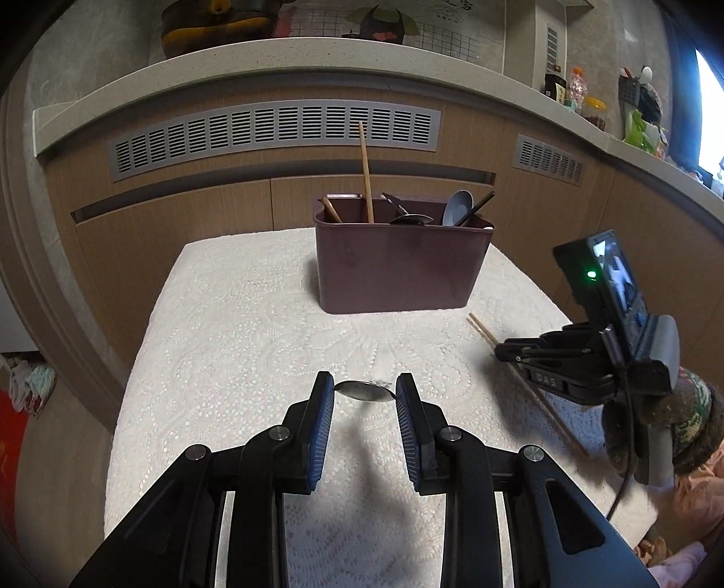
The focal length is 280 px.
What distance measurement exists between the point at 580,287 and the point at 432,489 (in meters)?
0.14

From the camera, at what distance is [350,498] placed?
15.0 cm

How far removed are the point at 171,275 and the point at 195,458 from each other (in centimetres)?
37.3

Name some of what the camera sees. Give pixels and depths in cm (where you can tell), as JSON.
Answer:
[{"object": "holder", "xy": [402, 262], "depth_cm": 27.1}, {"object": "knitted sleeve", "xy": [694, 421]}, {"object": "white patterned table cover", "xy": [253, 326], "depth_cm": 27.5}, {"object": "metal spoon", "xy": [362, 390]}, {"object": "chopsticks", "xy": [480, 329], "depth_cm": 29.4}]

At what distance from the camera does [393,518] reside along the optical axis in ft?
0.46

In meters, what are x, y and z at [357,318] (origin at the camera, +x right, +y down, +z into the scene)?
(-0.005, 0.026, 0.298)

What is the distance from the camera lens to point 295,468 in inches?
2.45

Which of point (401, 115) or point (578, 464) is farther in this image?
point (401, 115)

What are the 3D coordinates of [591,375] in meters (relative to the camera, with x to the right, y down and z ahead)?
(0.140, 0.048, 0.123)

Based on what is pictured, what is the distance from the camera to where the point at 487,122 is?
42.8 centimetres

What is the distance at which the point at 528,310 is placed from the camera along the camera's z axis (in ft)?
1.07

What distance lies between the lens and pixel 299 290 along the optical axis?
32.9cm

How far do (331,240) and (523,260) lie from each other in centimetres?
62.9

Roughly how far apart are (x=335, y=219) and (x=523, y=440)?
274 mm

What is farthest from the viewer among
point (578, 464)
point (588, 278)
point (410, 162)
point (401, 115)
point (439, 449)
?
point (410, 162)

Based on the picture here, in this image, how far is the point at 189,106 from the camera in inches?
11.91

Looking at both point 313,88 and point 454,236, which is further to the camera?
point 313,88

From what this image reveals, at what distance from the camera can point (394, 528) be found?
13.3 cm
